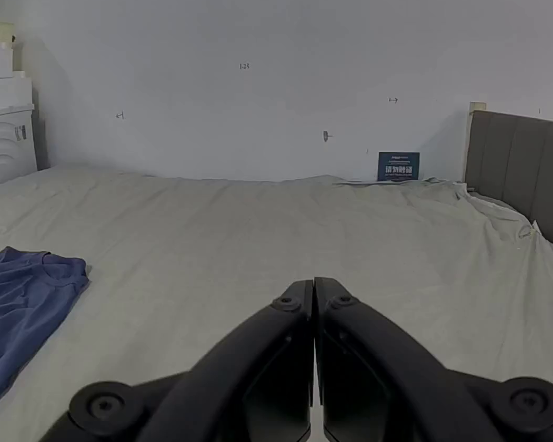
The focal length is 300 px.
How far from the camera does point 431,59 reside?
0.948 meters

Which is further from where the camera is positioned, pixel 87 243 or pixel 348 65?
pixel 348 65

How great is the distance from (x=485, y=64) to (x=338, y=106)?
0.678 m

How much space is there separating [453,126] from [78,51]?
73.16 inches

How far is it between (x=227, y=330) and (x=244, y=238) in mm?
298

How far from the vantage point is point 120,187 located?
1.080 m

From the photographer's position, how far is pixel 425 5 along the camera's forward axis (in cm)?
85.8

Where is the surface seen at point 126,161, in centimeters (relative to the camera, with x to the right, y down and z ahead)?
(-74.9, -25.8, 135.2)

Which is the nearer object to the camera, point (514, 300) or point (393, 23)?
point (514, 300)

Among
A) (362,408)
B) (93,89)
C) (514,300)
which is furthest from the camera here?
(93,89)

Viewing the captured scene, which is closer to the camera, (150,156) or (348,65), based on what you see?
(348,65)

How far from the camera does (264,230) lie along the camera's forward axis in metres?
0.755

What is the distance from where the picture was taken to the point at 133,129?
1283 millimetres

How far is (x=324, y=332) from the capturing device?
3.43 inches

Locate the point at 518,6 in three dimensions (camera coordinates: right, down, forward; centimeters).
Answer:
(104.7, -88.3, 75.3)

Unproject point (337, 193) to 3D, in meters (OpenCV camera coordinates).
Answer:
(0.206, -0.090, 0.996)

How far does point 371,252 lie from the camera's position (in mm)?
622

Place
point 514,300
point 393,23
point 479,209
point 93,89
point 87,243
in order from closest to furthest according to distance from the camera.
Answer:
point 514,300 → point 87,243 → point 479,209 → point 393,23 → point 93,89

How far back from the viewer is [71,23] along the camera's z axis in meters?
1.119

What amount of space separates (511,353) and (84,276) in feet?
2.456

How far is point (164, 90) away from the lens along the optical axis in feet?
3.884

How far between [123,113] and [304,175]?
2.994ft

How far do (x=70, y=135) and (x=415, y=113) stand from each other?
1.735 meters
